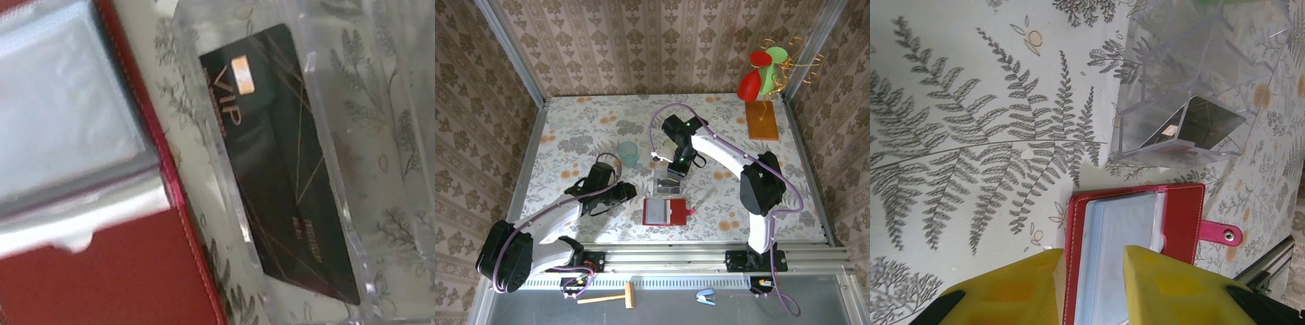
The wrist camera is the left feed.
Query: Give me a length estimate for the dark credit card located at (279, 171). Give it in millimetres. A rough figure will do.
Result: ~88mm
